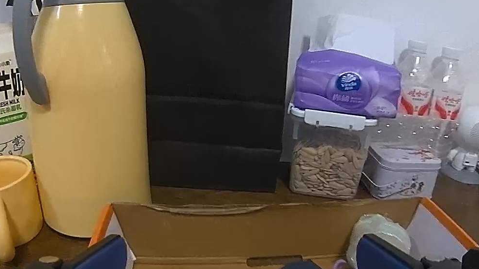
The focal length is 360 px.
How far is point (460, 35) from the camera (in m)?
0.54
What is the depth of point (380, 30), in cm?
47.8
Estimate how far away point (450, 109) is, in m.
0.53
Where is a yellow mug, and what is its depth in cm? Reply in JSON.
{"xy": [1, 202], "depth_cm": 29.9}
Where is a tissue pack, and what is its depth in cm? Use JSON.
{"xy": [347, 84], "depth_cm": 42.8}
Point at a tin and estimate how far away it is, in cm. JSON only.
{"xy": [400, 171], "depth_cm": 47.9}
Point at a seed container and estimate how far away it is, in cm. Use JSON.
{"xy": [330, 159], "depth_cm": 47.2}
